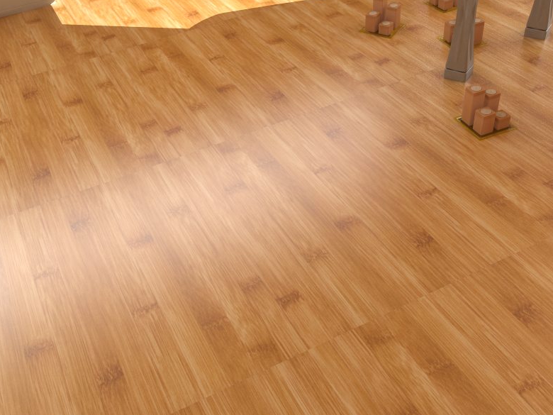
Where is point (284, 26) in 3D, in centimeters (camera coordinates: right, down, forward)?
(3, -76, 262)

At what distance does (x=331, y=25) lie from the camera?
2.60 metres

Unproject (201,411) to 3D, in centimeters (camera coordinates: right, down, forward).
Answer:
(-16, 42, 131)

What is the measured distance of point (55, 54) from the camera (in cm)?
258

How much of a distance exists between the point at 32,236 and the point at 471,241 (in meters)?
1.18

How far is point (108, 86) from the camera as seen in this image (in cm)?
235

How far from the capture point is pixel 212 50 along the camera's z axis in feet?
8.22

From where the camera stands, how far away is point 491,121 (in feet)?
6.33

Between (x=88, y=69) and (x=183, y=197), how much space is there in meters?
0.95

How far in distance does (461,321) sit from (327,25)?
1.55 metres

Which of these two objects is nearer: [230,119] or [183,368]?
[183,368]

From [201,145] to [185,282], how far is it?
58 centimetres

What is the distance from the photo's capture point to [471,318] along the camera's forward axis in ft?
4.73

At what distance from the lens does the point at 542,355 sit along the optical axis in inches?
53.6

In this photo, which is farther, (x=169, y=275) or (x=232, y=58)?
(x=232, y=58)

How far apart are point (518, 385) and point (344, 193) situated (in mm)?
697

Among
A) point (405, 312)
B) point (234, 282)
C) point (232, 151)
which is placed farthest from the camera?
point (232, 151)

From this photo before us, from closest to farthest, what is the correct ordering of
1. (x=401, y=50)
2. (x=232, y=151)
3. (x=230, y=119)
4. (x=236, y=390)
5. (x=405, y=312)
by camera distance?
(x=236, y=390) → (x=405, y=312) → (x=232, y=151) → (x=230, y=119) → (x=401, y=50)

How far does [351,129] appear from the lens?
2025 mm

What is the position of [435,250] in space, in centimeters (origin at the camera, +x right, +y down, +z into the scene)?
(40, 11, 160)

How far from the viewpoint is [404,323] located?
1.44 metres

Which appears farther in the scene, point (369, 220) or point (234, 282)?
point (369, 220)

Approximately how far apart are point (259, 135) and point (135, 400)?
98 cm
